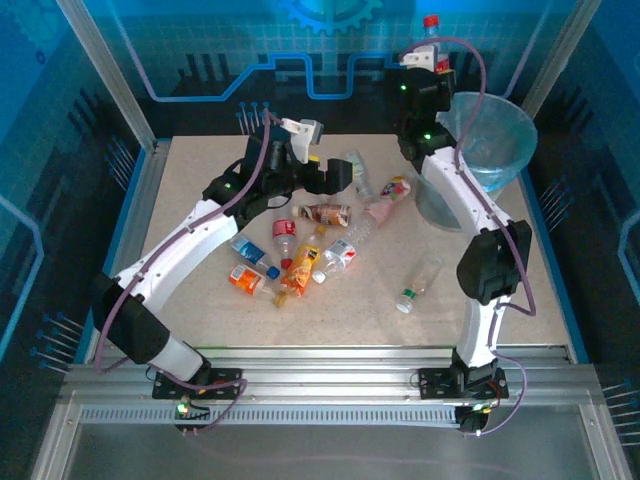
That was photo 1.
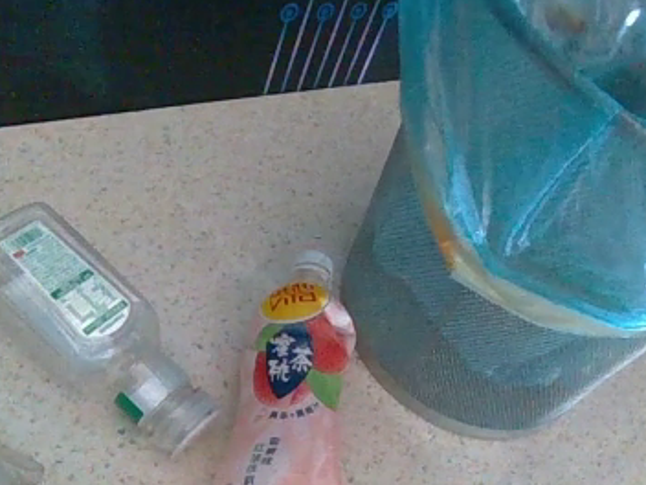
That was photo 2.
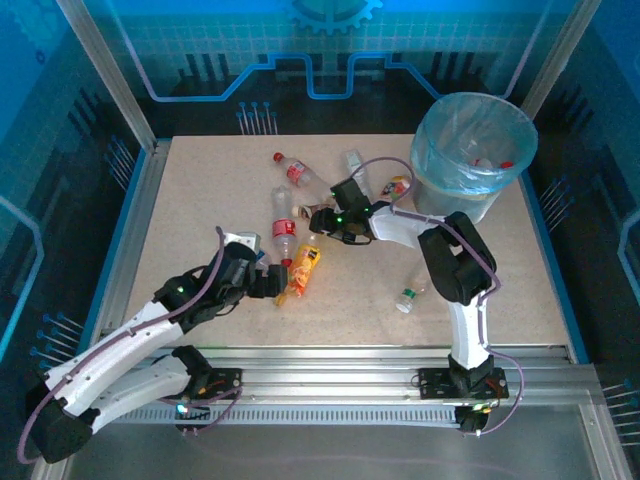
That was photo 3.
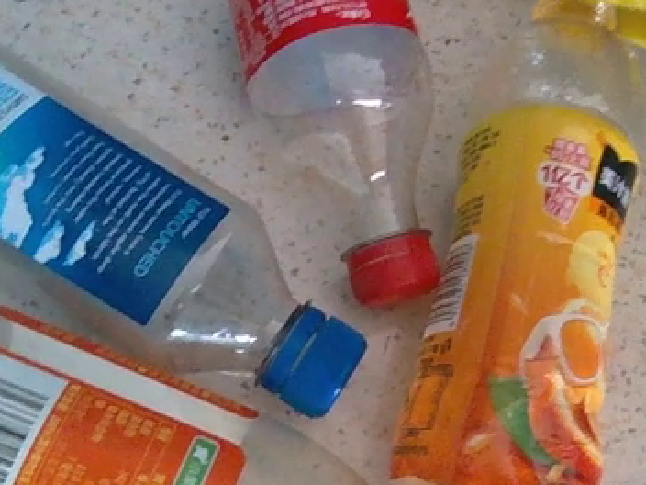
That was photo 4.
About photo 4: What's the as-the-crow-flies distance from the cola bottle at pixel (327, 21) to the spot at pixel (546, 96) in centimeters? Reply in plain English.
The distance is about 7.4 centimeters.
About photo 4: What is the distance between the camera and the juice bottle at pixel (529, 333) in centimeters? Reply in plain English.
Close to 19.7 centimeters.
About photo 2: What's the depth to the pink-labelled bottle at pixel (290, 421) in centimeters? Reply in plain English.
Close to 40.2 centimeters.
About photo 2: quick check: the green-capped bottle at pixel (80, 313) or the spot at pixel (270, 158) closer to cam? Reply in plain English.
The green-capped bottle at pixel (80, 313) is closer.
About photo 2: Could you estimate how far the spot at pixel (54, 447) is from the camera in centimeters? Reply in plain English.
Roughly 41.3 centimeters from the viewpoint.
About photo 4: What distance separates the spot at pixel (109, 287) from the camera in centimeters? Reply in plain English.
The camera is 19.6 centimeters from the spot at pixel (109, 287).
